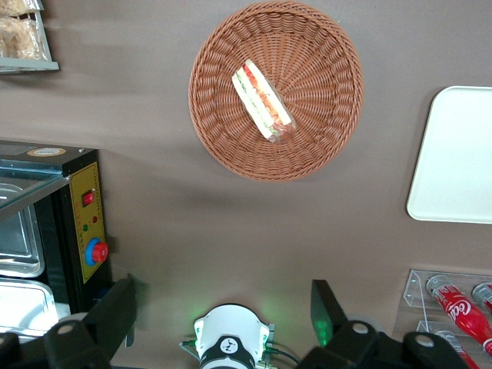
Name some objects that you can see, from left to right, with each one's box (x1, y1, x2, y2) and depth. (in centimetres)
1. black yellow oven: [0, 141, 111, 340], 54.7 cm
2. bread package: [0, 18, 47, 61], 51.7 cm
3. gray metal rack: [0, 10, 59, 74], 52.3 cm
4. brown wicker basket: [188, 1, 363, 181], 51.8 cm
5. wrapped sandwich: [232, 59, 297, 143], 46.9 cm
6. clear plastic container: [392, 270, 492, 369], 71.1 cm
7. white tray: [407, 86, 492, 224], 59.3 cm
8. red soda bottle: [426, 275, 492, 355], 61.2 cm

